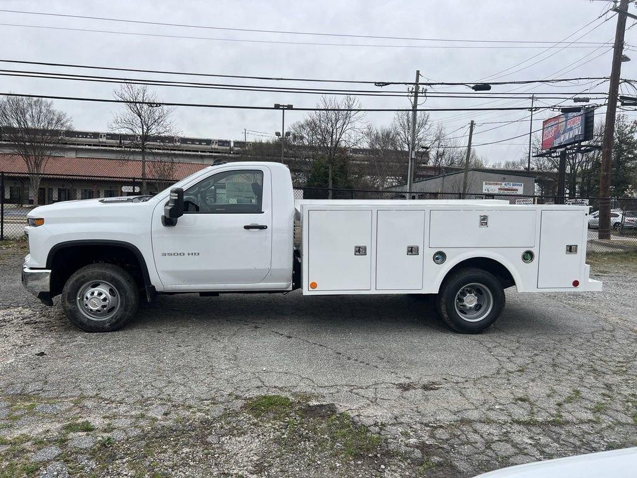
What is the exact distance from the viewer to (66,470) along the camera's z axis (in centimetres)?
296

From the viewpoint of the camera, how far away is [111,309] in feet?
18.9

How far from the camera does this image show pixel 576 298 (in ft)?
28.7

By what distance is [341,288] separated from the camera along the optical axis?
576 centimetres

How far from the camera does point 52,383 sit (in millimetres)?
4312

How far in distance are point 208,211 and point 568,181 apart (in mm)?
59259

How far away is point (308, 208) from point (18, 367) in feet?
11.5

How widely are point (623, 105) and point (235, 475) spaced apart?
22525 millimetres

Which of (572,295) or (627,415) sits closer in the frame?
(627,415)

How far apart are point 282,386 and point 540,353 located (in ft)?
10.4

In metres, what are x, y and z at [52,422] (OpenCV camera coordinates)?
(-2.08, 1.43, 3.59)

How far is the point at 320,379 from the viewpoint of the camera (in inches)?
177

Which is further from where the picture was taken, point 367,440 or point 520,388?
point 520,388

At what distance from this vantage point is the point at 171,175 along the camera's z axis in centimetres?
3647

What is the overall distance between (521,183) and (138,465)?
137 feet

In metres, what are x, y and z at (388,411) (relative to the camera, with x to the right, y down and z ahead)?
(0.59, 1.45, 3.89)

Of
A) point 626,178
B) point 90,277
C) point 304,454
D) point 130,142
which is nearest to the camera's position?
point 304,454

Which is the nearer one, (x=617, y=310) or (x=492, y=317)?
(x=492, y=317)

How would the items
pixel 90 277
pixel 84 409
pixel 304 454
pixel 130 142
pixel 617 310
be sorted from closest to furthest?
pixel 304 454 < pixel 84 409 < pixel 90 277 < pixel 617 310 < pixel 130 142

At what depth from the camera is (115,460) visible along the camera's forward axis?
10.1 feet

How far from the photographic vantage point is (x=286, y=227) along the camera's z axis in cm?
587

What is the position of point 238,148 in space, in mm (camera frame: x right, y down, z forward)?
(-10384, -11758, 59688)

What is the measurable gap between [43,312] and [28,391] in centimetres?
293
